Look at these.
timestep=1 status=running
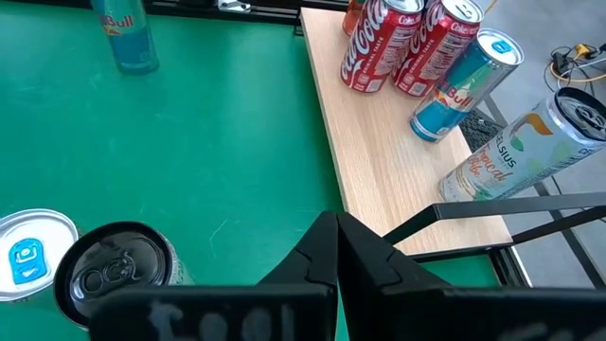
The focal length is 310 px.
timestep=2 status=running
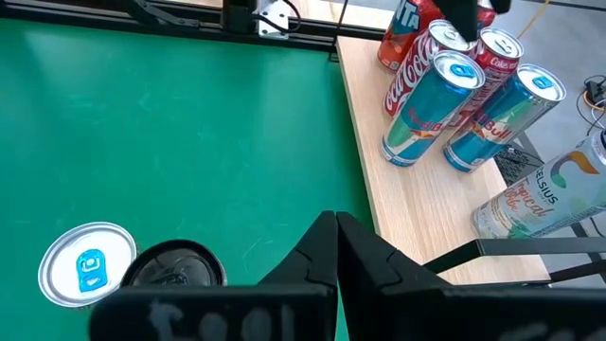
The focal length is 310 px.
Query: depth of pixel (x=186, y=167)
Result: 0.384 m
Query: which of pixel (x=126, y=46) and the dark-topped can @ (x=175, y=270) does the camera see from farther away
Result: Pixel (x=126, y=46)
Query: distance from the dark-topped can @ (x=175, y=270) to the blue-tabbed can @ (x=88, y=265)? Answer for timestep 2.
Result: 0.060 m
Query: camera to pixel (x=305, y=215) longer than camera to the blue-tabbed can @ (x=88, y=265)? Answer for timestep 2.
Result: Yep
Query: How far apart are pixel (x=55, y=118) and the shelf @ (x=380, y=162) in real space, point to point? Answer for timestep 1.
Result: 0.389 m
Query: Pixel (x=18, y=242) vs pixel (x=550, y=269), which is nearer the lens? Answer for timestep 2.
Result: Pixel (x=18, y=242)
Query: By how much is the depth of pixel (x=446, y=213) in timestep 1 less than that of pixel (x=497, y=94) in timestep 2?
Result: 0.141 m
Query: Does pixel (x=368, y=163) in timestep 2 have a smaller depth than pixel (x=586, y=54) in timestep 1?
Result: Yep
